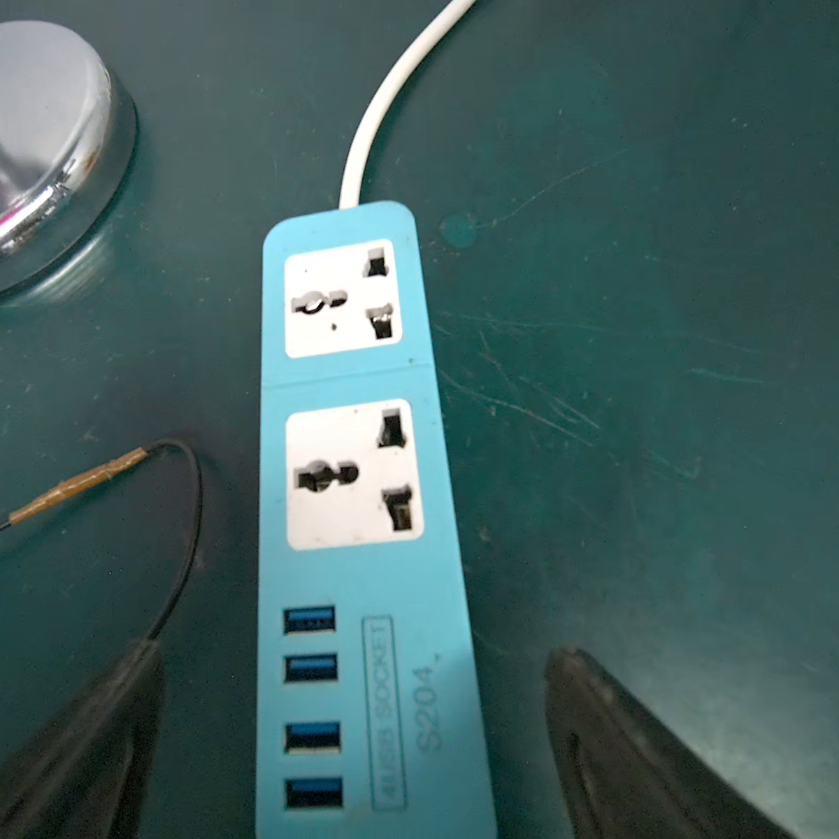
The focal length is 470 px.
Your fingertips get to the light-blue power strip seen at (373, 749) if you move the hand 0.3 cm to the right, 1.0 cm down and 0.8 cm back.
